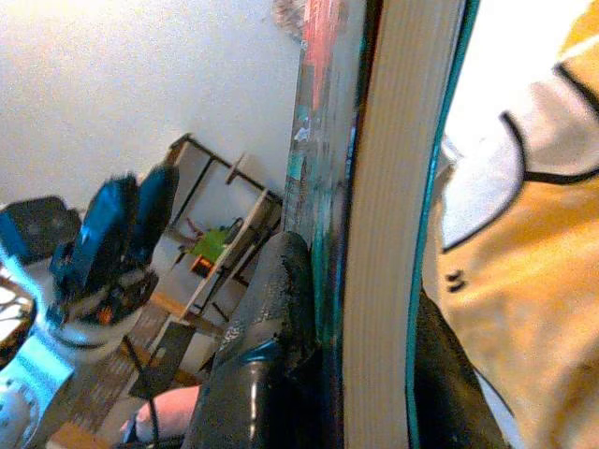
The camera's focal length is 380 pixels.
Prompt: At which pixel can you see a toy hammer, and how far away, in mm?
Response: Toy hammer not found

Prompt: Tell me the distance between the camera and the spot at pixel (102, 251).
Response: 206 mm

